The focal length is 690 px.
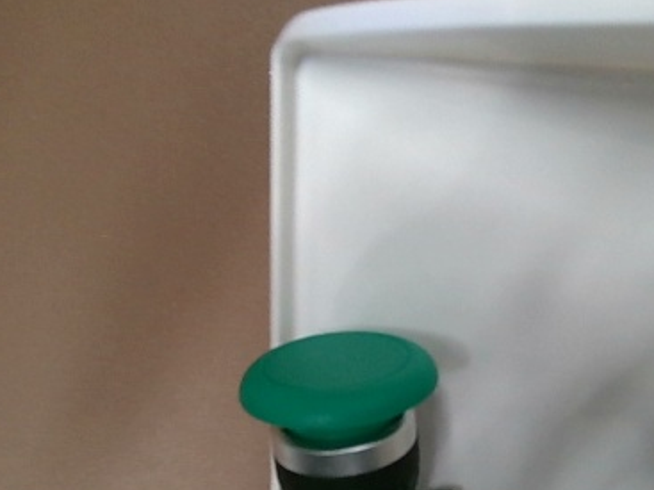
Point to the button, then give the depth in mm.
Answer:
(341, 403), 128 mm

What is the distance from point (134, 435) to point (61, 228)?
83 millimetres

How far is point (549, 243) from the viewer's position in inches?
5.79

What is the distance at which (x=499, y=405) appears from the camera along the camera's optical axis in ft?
0.516

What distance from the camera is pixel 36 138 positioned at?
26.3 cm

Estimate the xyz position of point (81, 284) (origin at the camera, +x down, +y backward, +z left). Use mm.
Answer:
(15, -268, 90)

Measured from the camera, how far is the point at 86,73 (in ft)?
0.826

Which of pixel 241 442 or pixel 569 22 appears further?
pixel 241 442

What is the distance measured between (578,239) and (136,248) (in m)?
0.167

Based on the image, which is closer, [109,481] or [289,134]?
[289,134]

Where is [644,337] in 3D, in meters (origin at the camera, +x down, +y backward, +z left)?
(0.020, -0.145, -0.070)

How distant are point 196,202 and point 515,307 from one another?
13.2 centimetres

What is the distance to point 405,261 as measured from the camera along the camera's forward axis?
0.157 m

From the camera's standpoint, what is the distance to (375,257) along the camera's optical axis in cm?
15.8

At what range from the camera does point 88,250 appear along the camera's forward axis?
0.265m

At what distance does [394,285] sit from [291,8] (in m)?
0.109

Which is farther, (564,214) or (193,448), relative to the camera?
(193,448)

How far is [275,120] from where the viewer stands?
15.0 centimetres
